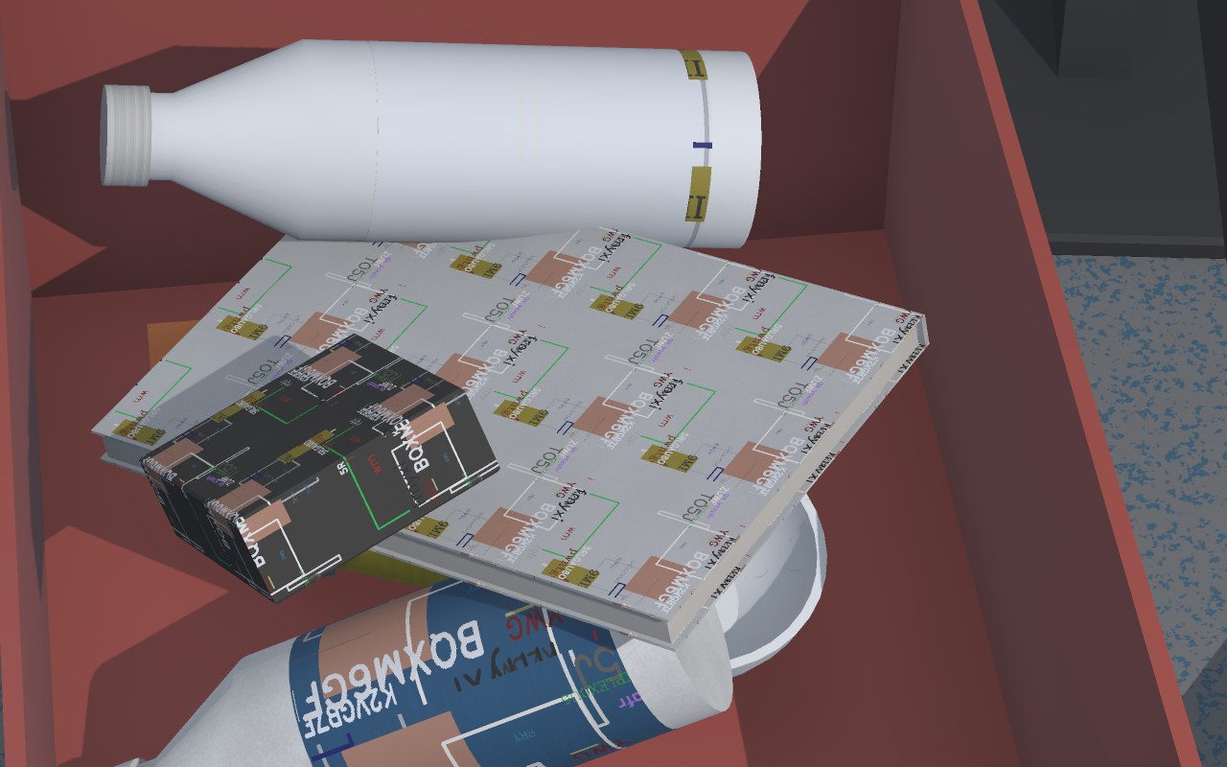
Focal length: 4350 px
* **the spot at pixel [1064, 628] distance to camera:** 1.23 meters
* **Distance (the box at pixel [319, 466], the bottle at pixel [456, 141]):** 0.15 meters
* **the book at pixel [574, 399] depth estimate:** 1.25 meters
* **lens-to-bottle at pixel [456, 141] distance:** 1.28 meters
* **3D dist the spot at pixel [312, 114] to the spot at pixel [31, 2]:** 0.14 meters
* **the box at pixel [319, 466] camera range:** 1.17 meters
